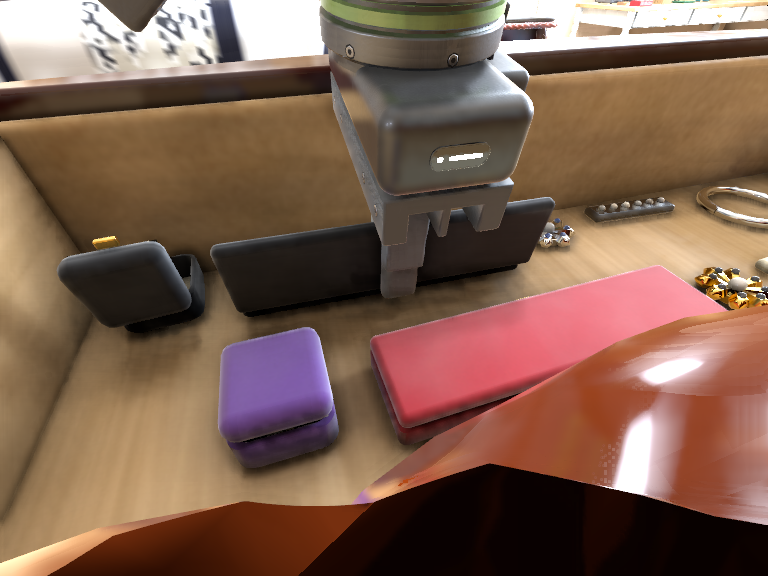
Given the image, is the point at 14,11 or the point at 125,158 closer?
the point at 125,158

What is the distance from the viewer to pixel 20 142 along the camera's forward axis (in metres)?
0.191

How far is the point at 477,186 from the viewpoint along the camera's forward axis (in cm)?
12.2

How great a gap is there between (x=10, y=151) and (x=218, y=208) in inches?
4.05

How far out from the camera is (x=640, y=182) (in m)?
0.341

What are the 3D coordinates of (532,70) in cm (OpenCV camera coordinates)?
(10.4, -15.2, 25.3)

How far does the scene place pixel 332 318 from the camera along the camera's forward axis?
23.1 centimetres

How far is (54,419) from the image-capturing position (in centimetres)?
18.0

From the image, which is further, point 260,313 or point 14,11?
point 14,11

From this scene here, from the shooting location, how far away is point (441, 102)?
0.099 meters

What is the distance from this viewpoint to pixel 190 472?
0.525 ft

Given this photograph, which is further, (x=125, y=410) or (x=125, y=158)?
(x=125, y=158)

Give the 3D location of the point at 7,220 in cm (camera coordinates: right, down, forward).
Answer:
(-18.8, -3.4, 18.1)

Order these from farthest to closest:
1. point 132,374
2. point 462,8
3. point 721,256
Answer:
point 721,256 → point 132,374 → point 462,8

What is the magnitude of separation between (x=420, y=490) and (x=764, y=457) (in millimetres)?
20

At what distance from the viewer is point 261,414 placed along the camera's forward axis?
0.140 meters

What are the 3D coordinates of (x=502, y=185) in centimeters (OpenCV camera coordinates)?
(4.0, -3.5, 12.3)

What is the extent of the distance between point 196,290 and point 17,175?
106 mm

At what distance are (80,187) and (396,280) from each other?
193 millimetres

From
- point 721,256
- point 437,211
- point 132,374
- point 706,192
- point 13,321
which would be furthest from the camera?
point 706,192

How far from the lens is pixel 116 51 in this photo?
1180mm

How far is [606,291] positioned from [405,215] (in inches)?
6.07

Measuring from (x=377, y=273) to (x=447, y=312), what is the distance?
54 millimetres
